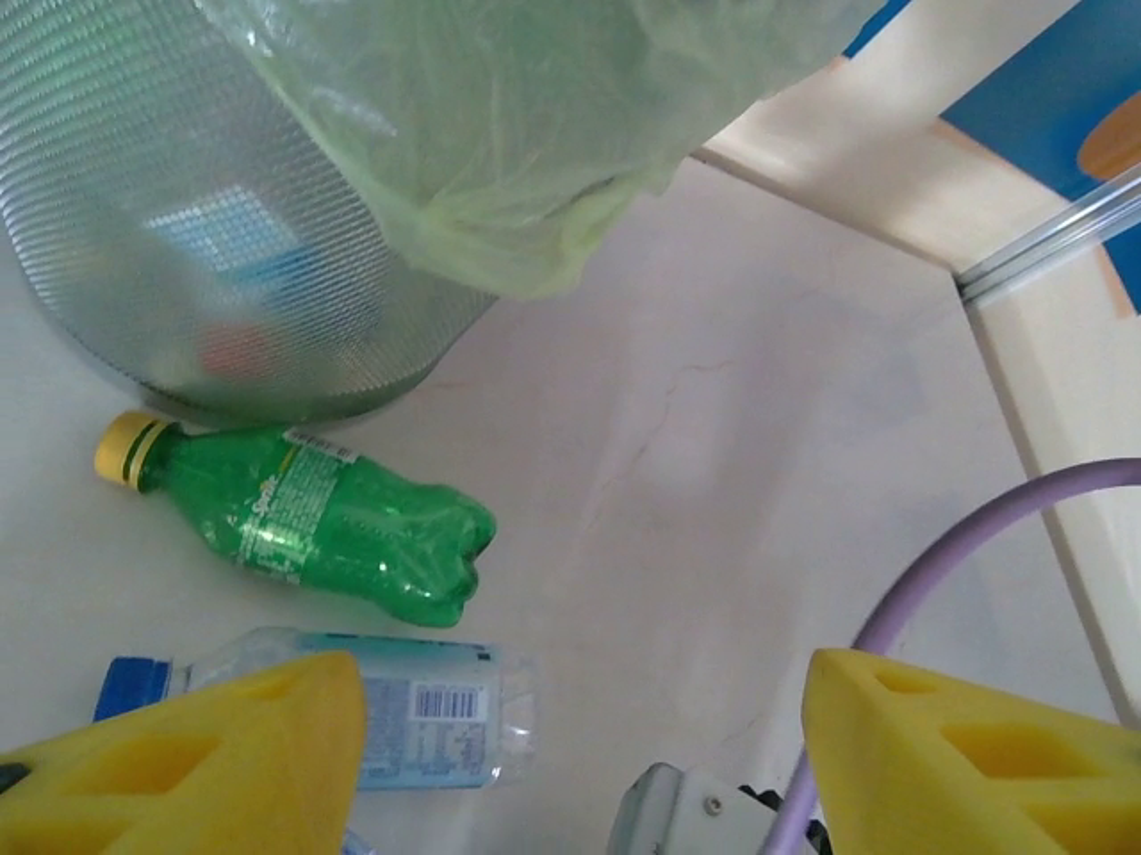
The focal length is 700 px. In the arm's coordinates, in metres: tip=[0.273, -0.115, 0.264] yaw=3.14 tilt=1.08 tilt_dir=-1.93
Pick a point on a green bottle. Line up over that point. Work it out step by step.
Green bottle: at (298, 508)
Where the gripper would land: (251, 782)
Gap right in the image: about -0.012 m (measured in the arm's xy plane; from this camera angle, the point appears right of the landing spot)
Gap up in the image: about 0.094 m
Image right, in the arm's axes = (cos(yaw), sin(yaw)) = (cos(3.14), sin(3.14)) = (-1.000, 0.002)
Image up, in the arm's axes = (-sin(yaw), cos(yaw)) = (-0.002, -1.000)
Move = gap right * image right + gap up * image up = -0.012 * (-1.000, 0.002) + 0.094 * (-0.002, -1.000) = (0.012, -0.094) m
Target = tip + move = (0.273, -0.115) + (0.012, -0.094) = (0.285, -0.209) m
Distance to move = sqrt(0.012^2 + (-0.094)^2) = 0.095 m
Lined up already (within 0.02 m)? 0.095 >= 0.02, so no
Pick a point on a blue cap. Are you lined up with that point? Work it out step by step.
Blue cap: at (136, 681)
Where the gripper would land: (251, 782)
Gap right in the image: about -0.050 m
Gap up in the image: about 0.028 m
Image right, in the arm's axes = (cos(yaw), sin(yaw)) = (cos(3.14), sin(3.14)) = (-1.000, 0.002)
Image up, in the arm's axes = (-sin(yaw), cos(yaw)) = (-0.002, -1.000)
Move = gap right * image right + gap up * image up = -0.050 * (-1.000, 0.002) + 0.028 * (-0.002, -1.000) = (0.050, -0.028) m
Target = tip + move = (0.273, -0.115) + (0.050, -0.028) = (0.323, -0.143) m
Distance to move = sqrt(0.050^2 + (-0.028)^2) = 0.057 m
Lined up (within 0.02 m)? 0.057 >= 0.02, so no
